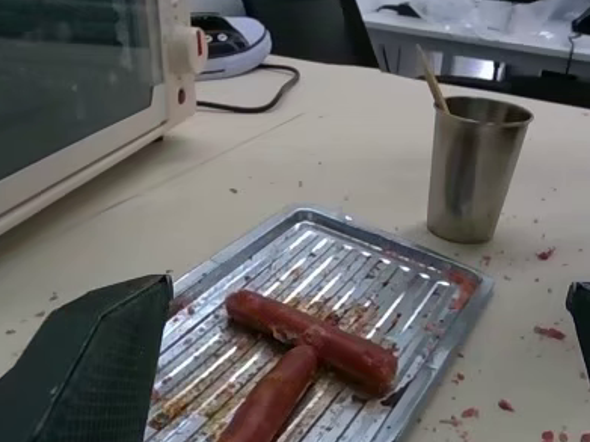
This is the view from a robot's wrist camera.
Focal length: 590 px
Any idea how wide the cup is, in inches? Reply in plain English.

It's about 2.0 inches across.

What length does the cup have, in inches? Reply in plain English.

It's about 3.8 inches long.

nearer the camera? the cup or the tray
Reply in plain English.

The tray is closer to the camera.

